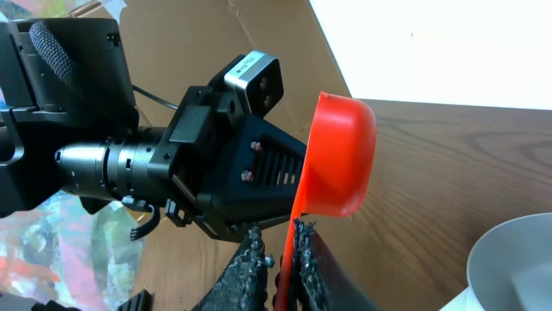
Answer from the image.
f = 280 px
How much should the claw move across and up or down to aim at the orange scoop?
Right: 2.1 centimetres / up: 1.9 centimetres.
how far forward must the claw go to be level with the orange scoop
1.6 centimetres.
